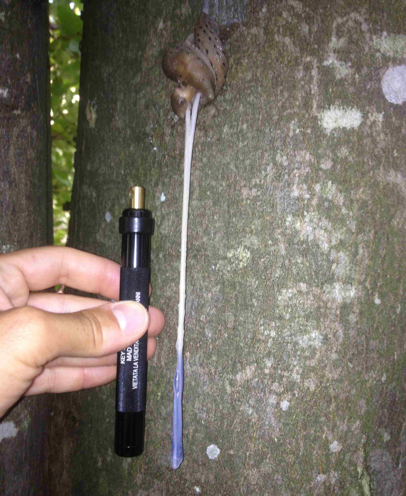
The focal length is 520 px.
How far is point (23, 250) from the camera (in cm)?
32.7
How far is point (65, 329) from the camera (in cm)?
27.2
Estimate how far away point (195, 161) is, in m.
0.286
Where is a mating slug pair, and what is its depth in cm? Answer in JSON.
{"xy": [197, 65], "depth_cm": 27.7}
